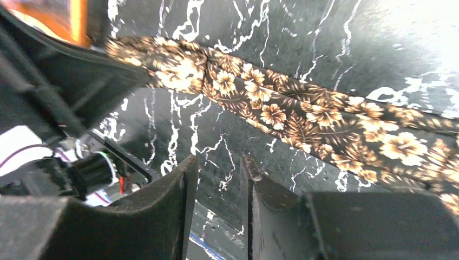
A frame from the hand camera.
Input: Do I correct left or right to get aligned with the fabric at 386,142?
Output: Right
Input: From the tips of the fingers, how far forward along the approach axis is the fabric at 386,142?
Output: About 0.7 in
